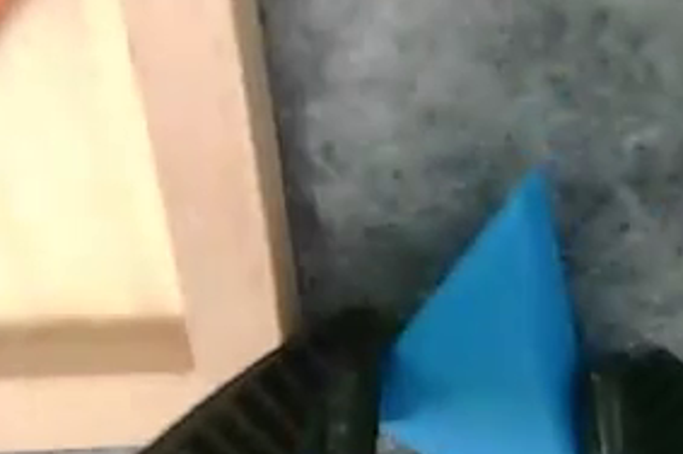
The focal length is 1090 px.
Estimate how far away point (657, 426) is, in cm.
10.7
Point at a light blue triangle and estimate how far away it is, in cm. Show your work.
Position in the image: (503, 356)
Opposite edges: (380, 410), (582, 372)
Apparent size = sqrt((582 - 380)^2 + (410 - 372)^2) = 206 px
Physical size: about 2.2 cm
Depth = focal length * physical size / apparent size = 1090 * 2.2 / 206 = 11.6 cm
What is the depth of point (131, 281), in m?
0.122
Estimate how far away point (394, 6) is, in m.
0.107
